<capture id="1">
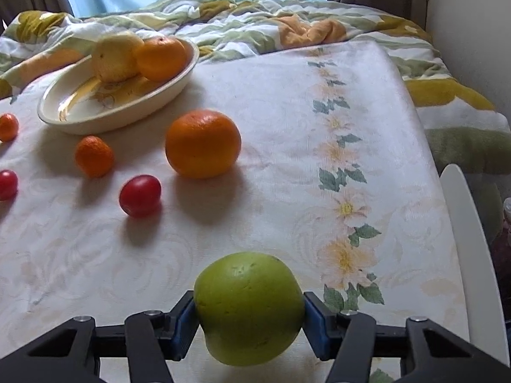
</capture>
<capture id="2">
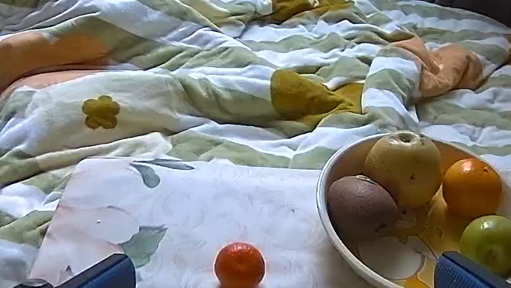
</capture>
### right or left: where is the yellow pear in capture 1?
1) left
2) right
1) left

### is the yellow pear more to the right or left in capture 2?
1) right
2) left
1) right

